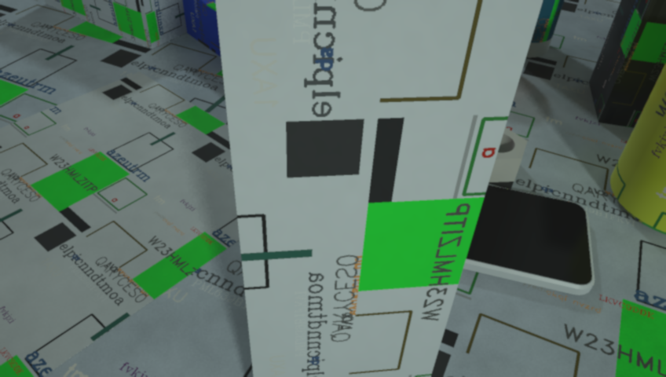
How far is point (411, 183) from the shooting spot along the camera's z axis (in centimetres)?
15.3

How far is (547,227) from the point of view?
336mm

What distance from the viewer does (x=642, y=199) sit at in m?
0.342

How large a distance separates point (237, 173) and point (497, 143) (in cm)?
6.9

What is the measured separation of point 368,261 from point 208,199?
204 millimetres

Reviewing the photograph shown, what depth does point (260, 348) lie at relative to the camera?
0.644ft

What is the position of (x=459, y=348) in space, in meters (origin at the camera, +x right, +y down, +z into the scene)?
(0.064, 0.081, 0.279)

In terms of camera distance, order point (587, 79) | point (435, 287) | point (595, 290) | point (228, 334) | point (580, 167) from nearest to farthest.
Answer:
1. point (435, 287)
2. point (228, 334)
3. point (595, 290)
4. point (580, 167)
5. point (587, 79)

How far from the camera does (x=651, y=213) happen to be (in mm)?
340

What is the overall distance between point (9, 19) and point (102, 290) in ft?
1.242

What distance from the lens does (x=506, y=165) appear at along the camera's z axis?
1.215ft

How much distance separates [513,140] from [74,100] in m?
0.335

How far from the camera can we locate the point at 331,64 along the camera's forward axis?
126 mm

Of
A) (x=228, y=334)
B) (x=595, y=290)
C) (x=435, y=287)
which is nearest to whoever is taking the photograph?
(x=435, y=287)

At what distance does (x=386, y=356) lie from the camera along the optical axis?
0.210m

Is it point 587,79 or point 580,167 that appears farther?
point 587,79

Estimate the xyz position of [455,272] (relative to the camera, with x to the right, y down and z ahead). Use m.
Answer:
(0.040, 0.028, 0.181)

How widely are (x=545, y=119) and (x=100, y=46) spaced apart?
1.293 feet

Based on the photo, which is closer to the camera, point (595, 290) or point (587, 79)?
point (595, 290)

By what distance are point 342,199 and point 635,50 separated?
34.3 centimetres

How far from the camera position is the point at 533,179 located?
1.260ft

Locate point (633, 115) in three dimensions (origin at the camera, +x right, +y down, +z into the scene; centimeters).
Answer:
(23.5, -5.7, 43.1)

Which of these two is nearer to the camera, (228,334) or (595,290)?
(228,334)
